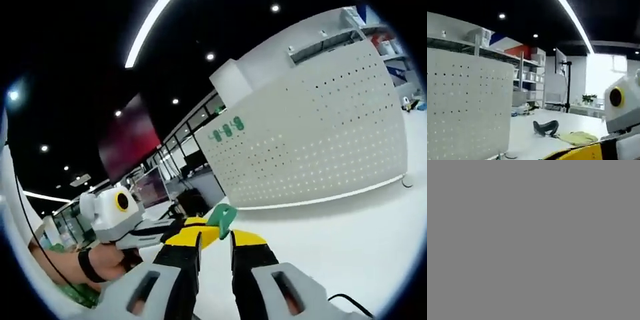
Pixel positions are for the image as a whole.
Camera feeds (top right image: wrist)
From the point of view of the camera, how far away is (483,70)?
0.464 metres

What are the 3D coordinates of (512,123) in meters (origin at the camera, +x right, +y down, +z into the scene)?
(-0.160, 0.334, 1.109)

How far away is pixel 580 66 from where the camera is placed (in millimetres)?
5888

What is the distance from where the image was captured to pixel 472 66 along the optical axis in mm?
424

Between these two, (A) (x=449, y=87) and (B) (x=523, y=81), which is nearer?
(A) (x=449, y=87)

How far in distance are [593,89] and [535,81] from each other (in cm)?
242.6

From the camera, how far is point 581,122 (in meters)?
1.378

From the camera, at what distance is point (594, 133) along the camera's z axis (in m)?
1.022

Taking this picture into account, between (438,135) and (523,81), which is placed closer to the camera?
(438,135)

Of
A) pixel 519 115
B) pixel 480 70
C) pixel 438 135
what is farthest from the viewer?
pixel 519 115

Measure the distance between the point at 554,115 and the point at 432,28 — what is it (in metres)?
2.714

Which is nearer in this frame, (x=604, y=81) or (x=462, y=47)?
(x=462, y=47)

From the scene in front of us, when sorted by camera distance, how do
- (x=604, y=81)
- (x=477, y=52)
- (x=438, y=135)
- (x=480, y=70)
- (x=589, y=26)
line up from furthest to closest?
(x=604, y=81)
(x=589, y=26)
(x=477, y=52)
(x=480, y=70)
(x=438, y=135)

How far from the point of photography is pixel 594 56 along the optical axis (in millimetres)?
5684

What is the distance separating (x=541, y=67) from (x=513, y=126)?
4360mm

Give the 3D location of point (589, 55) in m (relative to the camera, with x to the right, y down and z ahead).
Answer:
(2.330, -1.058, 5.769)

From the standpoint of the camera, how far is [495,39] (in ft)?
12.954

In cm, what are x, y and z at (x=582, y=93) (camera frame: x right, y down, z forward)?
(191.7, 42.7, 562.2)

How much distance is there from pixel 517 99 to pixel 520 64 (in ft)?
5.078

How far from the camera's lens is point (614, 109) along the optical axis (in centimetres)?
17.6

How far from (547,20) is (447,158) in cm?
429.7

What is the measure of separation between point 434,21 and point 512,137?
288.2cm

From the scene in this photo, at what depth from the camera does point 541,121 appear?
1286 mm
